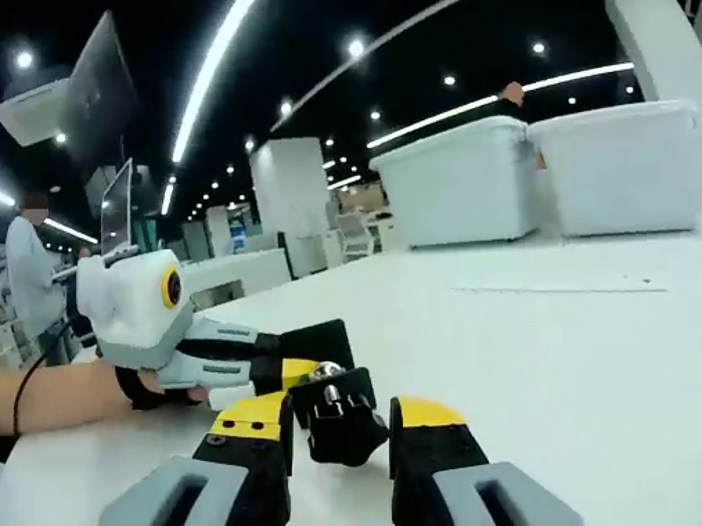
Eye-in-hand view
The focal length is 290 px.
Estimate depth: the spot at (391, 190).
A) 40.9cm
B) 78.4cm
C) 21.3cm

B

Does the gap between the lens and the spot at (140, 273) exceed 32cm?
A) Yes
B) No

B

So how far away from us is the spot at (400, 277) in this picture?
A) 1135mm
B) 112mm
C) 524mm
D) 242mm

C

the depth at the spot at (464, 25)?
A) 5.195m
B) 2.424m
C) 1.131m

B

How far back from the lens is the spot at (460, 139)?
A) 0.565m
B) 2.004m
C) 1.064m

A

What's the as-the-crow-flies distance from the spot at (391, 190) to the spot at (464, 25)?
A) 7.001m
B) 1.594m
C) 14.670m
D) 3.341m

D

